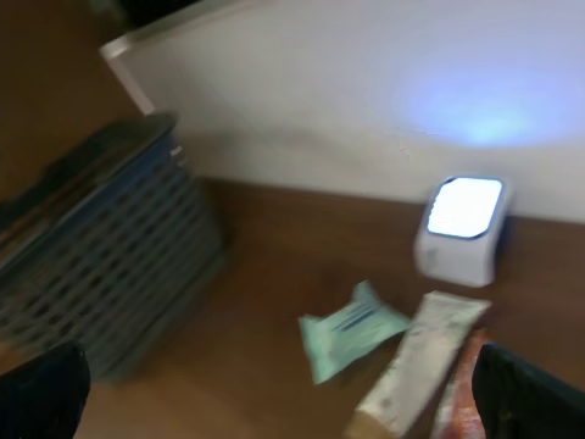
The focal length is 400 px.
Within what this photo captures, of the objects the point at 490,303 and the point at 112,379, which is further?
the point at 112,379

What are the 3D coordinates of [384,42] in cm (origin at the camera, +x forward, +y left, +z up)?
(50.9, -11.8, 22.8)

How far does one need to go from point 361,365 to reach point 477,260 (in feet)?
0.619

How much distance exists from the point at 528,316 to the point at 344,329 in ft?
0.679

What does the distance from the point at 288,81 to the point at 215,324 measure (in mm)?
422

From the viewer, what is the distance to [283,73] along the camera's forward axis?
2.154 ft

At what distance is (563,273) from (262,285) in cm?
42.2

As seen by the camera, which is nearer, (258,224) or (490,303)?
(490,303)

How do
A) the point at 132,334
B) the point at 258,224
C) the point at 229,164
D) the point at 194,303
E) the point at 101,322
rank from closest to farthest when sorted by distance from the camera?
the point at 101,322 < the point at 132,334 < the point at 194,303 < the point at 258,224 < the point at 229,164

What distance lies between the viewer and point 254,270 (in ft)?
2.325

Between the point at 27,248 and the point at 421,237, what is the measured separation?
499 millimetres

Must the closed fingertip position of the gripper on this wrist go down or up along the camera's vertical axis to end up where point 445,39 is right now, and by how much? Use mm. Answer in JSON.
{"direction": "up", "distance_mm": 243}

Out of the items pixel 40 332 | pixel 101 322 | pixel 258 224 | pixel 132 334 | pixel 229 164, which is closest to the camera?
pixel 40 332

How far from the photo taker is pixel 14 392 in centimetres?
6.8

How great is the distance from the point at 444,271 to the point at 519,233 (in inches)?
4.67

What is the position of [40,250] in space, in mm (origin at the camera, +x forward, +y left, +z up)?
(495, 324, -40)

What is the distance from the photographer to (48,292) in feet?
1.689

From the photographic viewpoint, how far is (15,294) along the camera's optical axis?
48.2 centimetres

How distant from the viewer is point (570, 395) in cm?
7.0

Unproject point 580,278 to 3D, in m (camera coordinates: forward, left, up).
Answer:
(0.461, -0.330, -0.068)

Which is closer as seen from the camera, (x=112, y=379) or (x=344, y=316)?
(x=344, y=316)

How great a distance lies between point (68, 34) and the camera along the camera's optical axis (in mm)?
855

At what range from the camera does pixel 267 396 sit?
50.9cm

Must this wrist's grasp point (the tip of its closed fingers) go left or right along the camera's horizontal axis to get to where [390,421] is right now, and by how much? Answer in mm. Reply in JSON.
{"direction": "right", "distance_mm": 98}

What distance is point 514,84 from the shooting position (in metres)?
0.450

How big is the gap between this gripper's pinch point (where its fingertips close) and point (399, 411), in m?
0.353

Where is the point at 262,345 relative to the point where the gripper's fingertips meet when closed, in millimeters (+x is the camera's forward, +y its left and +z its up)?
(478, 40, -148)
